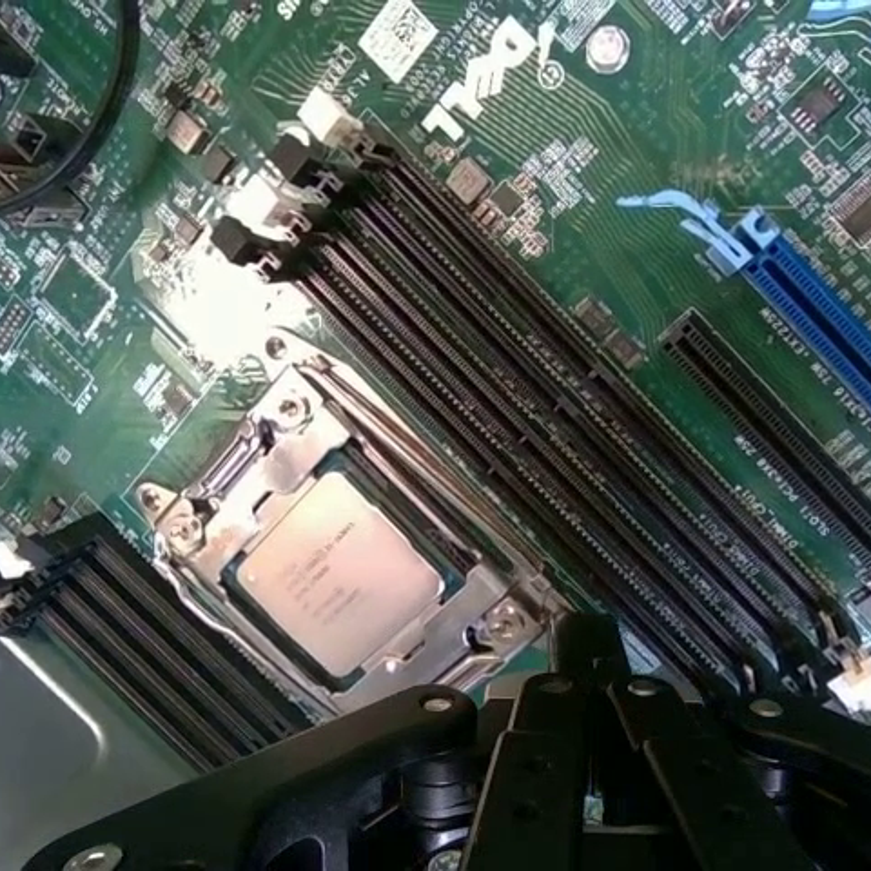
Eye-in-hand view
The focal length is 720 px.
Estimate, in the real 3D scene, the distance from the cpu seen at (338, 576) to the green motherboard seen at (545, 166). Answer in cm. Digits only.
10

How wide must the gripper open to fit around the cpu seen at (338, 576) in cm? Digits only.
4

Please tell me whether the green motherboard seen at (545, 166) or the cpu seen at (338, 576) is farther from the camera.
cpu

